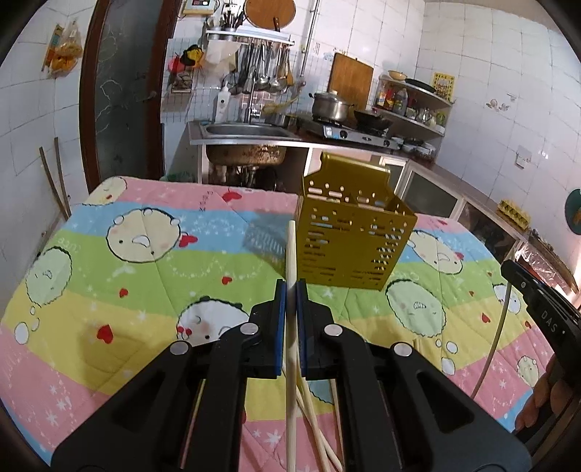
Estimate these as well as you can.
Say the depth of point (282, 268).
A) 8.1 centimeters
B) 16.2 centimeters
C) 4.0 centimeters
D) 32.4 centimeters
D
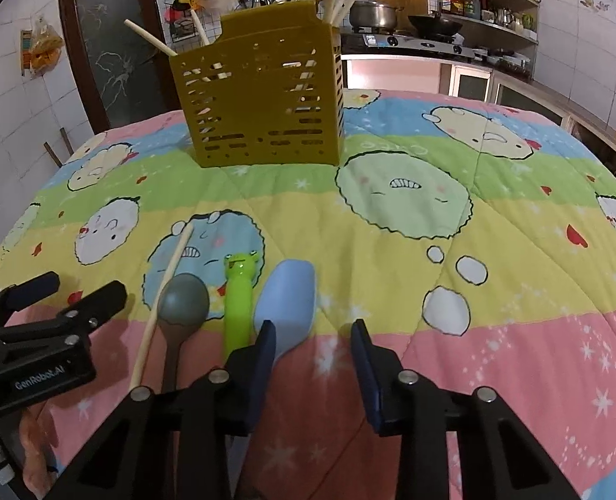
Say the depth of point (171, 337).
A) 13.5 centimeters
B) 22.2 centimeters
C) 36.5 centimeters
A
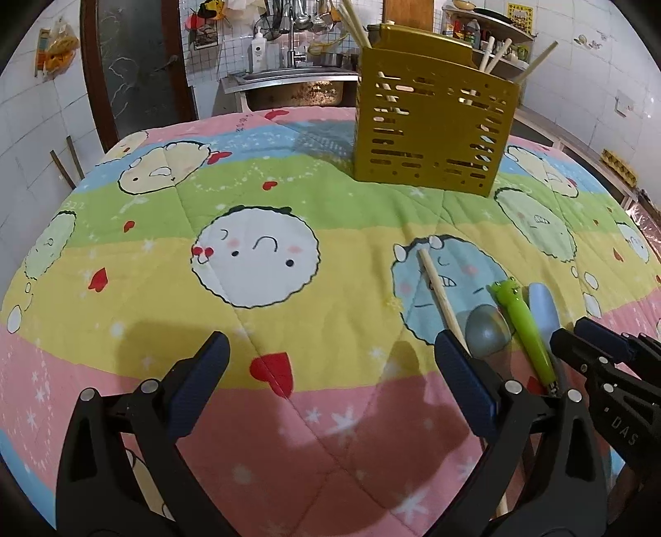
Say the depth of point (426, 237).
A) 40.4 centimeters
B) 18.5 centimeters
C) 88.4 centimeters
B
